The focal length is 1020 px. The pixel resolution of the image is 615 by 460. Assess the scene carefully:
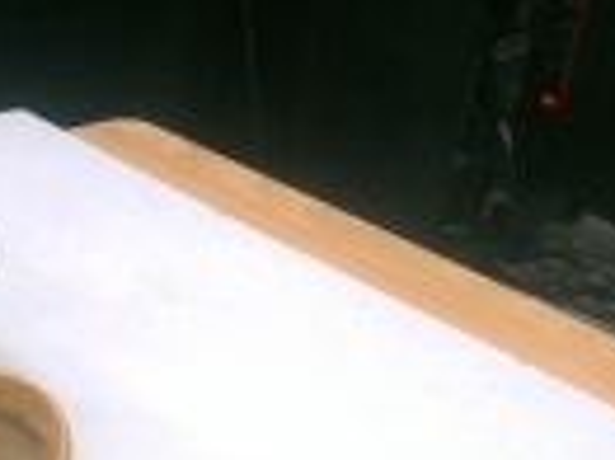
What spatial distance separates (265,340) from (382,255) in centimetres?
16.1

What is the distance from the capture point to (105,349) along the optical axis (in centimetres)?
44.6

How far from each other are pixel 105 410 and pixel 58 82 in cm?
125.1

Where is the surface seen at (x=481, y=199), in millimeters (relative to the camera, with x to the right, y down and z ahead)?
(355, -62, 2170)

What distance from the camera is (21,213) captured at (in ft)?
1.83

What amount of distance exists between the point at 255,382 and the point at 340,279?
0.379 feet

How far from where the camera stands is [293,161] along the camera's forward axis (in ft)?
5.51

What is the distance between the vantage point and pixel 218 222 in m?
0.59

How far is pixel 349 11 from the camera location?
1596 millimetres

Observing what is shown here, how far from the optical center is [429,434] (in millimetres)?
426

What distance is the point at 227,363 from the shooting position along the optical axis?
1.487 feet

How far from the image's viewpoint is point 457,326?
550 millimetres

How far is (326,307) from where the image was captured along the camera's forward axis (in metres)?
0.51

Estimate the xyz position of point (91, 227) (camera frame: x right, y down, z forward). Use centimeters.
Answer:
(-12.1, -0.1, 56.0)

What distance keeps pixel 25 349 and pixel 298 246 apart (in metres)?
0.21

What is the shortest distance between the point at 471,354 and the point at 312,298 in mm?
84

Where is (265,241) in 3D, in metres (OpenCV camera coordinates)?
(-0.025, 0.007, 0.574)

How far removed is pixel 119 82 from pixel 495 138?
2.703 ft
